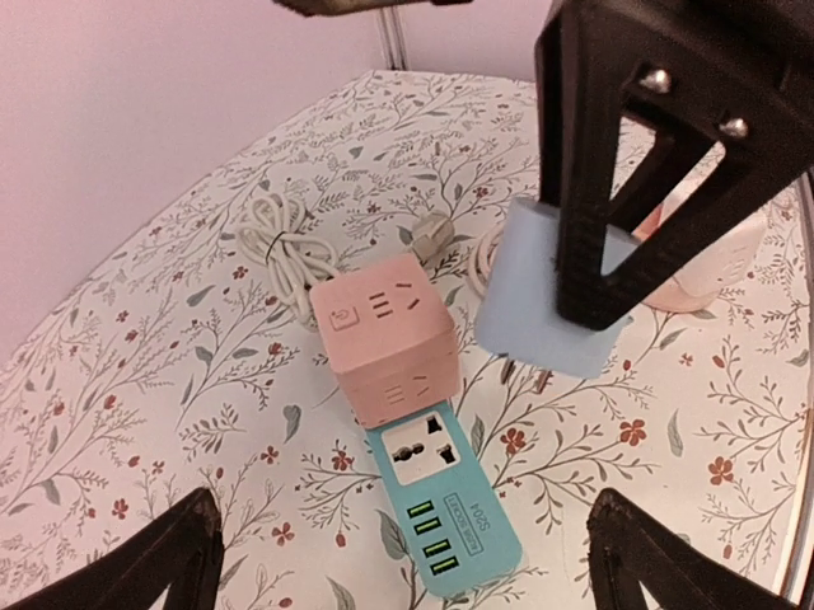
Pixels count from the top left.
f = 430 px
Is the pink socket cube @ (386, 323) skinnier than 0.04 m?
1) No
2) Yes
1) No
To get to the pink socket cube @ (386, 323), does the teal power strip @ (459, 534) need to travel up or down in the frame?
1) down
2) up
2) up
